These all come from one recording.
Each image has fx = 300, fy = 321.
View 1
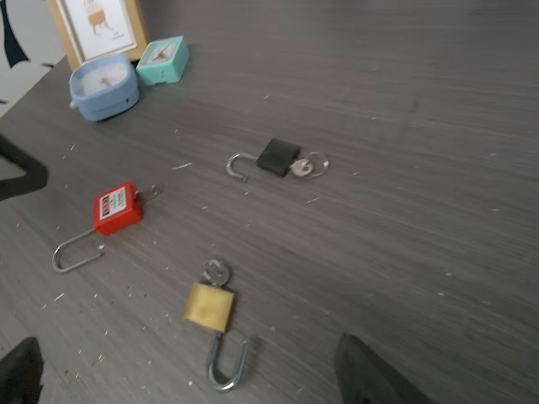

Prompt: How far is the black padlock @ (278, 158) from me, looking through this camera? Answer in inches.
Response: 11.6

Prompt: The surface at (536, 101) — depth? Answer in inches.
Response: 11.9

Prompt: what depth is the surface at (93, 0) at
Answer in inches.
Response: 15.7

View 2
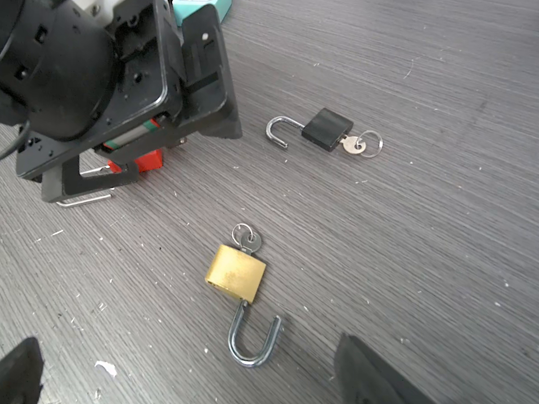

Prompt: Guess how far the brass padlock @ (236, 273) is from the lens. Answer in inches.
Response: 8.3

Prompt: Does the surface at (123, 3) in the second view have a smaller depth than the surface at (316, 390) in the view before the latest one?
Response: yes

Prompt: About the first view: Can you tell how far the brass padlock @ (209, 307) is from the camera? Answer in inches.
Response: 9.1

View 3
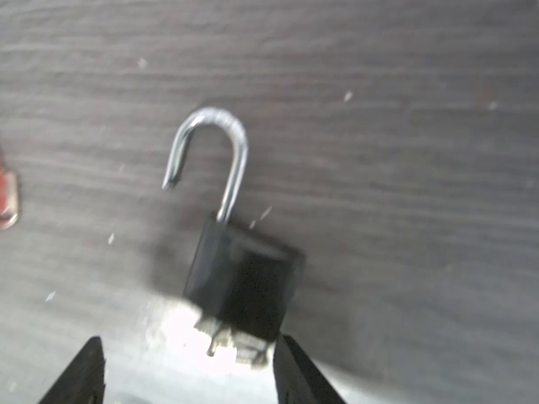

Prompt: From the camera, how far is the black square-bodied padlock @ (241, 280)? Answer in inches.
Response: 3.7

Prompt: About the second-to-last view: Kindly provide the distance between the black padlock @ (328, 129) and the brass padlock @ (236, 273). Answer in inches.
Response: 5.5

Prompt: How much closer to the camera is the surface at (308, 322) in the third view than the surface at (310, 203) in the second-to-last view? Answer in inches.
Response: 5.7

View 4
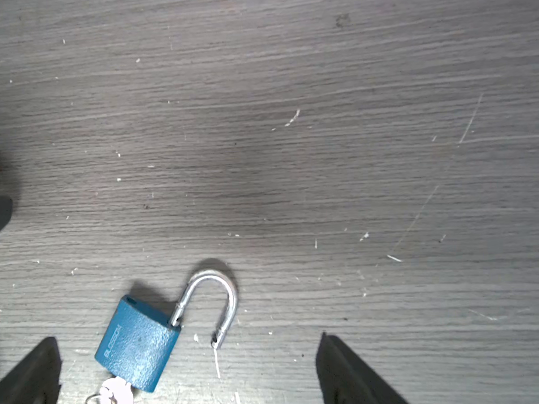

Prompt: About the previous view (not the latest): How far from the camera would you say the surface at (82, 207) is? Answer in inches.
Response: 4.2

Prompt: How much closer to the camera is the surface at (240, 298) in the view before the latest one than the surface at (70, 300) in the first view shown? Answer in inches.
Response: 6.4

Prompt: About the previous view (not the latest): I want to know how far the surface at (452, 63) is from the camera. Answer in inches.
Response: 3.5

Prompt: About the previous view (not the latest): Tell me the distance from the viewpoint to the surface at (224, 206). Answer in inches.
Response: 4.0

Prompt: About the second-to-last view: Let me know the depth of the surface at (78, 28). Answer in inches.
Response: 3.6

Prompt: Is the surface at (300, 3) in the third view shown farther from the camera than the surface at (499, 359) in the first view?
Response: no

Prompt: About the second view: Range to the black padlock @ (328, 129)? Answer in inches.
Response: 10.7

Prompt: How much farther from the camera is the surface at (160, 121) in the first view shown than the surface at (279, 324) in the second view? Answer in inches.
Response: 6.7

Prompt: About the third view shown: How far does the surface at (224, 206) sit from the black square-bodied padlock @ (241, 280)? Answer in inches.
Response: 0.9

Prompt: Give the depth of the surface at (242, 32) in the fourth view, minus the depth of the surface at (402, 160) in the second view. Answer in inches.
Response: -3.7

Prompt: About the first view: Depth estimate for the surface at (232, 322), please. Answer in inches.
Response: 9.2

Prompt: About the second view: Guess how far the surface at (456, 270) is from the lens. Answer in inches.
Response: 9.2

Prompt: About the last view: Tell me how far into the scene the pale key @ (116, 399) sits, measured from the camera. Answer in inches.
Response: 6.3

